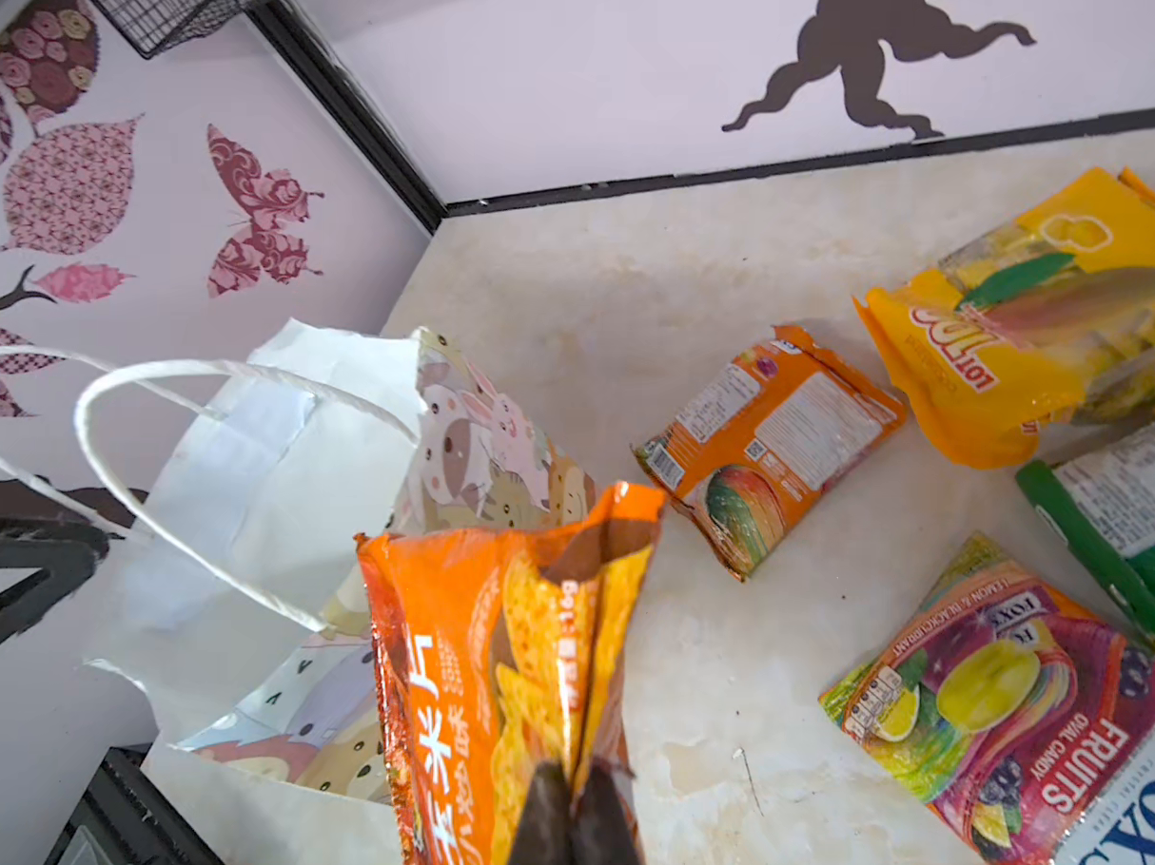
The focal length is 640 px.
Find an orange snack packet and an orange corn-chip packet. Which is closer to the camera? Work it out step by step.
Orange snack packet: pixel (790, 414), depth ~ 44.2 cm
Orange corn-chip packet: pixel (498, 612), depth ~ 9.8 cm
Depths: 9.8 < 44.2
Closer to the camera: orange corn-chip packet
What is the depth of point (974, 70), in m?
0.513
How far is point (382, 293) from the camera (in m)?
0.906
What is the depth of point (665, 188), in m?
0.701
